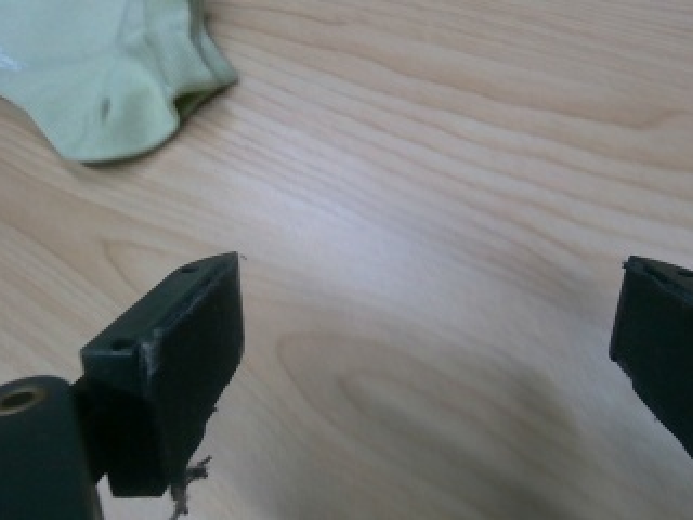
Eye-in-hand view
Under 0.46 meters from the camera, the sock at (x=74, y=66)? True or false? True
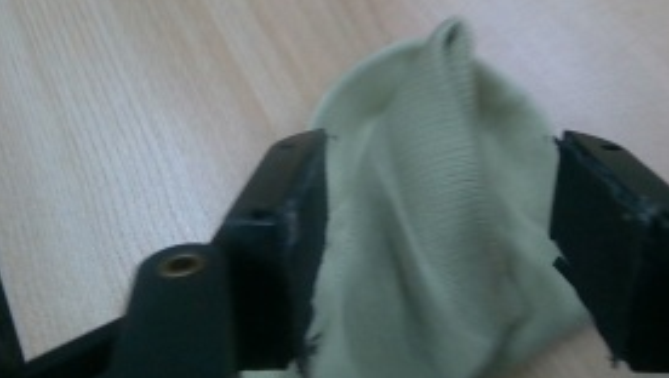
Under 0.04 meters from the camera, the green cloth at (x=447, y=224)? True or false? False
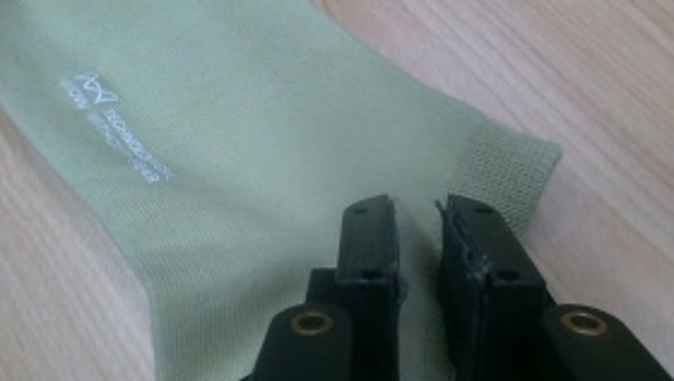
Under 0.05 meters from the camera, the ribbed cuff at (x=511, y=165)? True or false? False
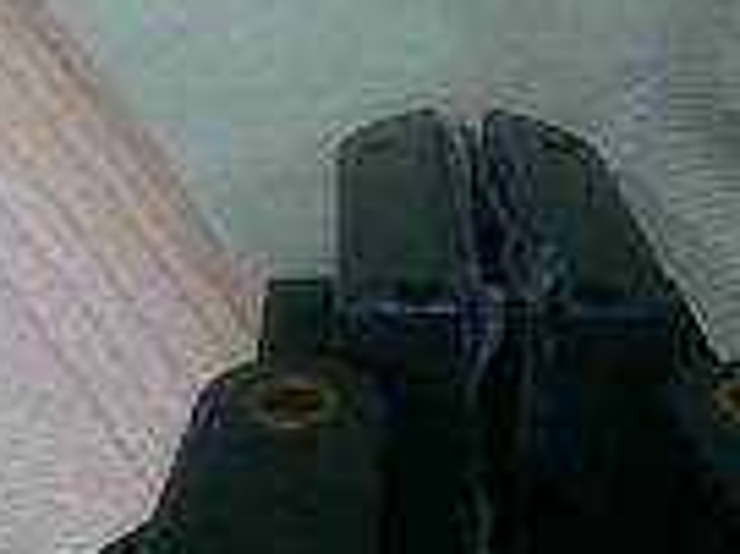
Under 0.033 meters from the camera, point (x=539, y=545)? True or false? False
